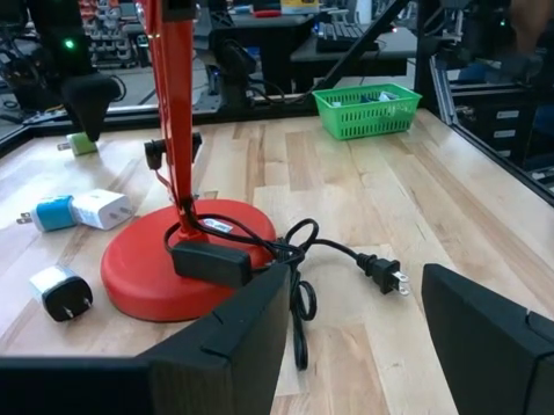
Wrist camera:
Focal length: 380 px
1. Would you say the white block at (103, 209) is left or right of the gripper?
My answer: left.
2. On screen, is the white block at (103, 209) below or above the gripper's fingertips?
The white block at (103, 209) appears above the gripper's fingertips in the image.
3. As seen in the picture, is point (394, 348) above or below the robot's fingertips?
Point (394, 348) appears below the robot's fingertips in the picture.
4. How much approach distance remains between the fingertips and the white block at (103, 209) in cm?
The white block at (103, 209): 25.9 cm.
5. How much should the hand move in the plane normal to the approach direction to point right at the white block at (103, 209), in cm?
It's 23.6 cm left and 7.1 cm down in the gripper's frame.
